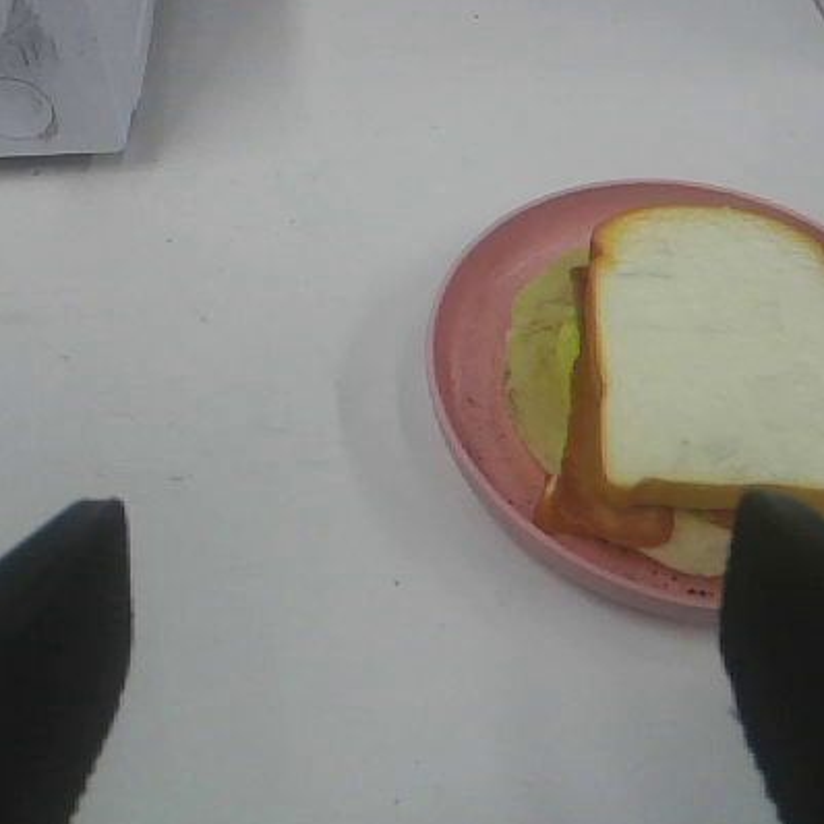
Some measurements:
| the sandwich located at (729, 379) approach depth from the jaw tips (centimeters) | 24.1 |
| the sandwich located at (729, 379) left/right of gripper | right |
| the round pink plate located at (471, 365) sideways correction (centimeters; use signs: + is right) | +2.4 |
